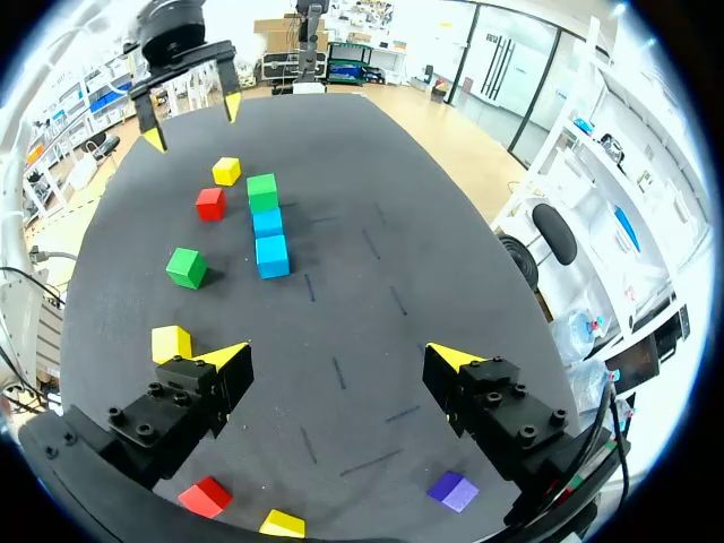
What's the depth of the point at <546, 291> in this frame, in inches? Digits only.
38.5

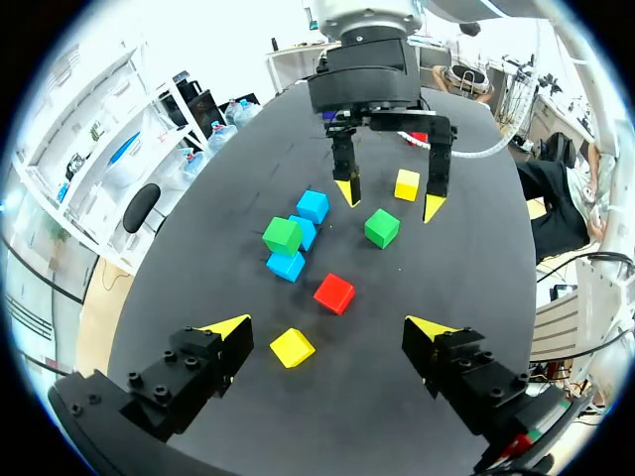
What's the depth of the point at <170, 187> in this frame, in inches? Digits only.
49.4

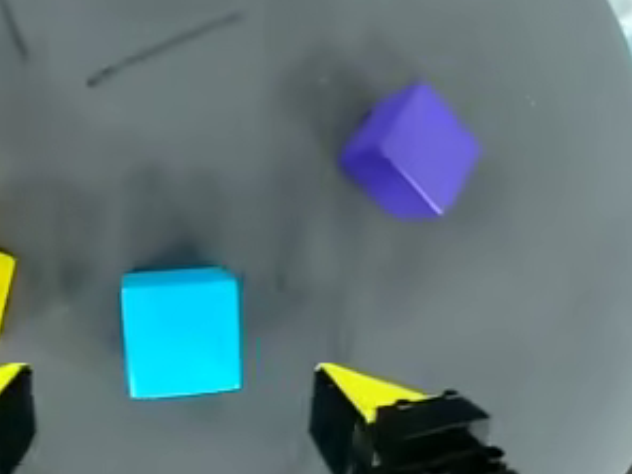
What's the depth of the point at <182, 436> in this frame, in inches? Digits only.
5.4

